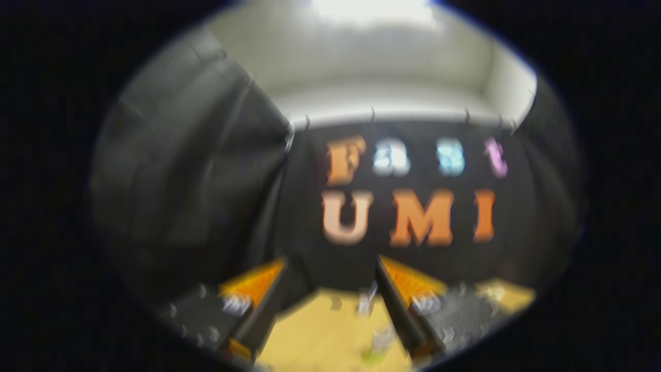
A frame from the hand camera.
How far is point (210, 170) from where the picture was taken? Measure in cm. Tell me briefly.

I'd say 58.5 cm.

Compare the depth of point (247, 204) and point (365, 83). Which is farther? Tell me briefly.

Point (365, 83) is more distant.

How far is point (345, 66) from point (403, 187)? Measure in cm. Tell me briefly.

Best guess: 209.7 cm.

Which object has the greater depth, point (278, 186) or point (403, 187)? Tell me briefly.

Point (278, 186), it's more distant.

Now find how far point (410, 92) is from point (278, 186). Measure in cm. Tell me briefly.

Around 199.7 cm.

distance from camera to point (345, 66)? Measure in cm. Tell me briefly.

Estimated at 166.0 cm.

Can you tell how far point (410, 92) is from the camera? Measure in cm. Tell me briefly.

The camera is 160.5 cm from point (410, 92).

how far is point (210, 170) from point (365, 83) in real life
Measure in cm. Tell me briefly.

I get 227.9 cm.

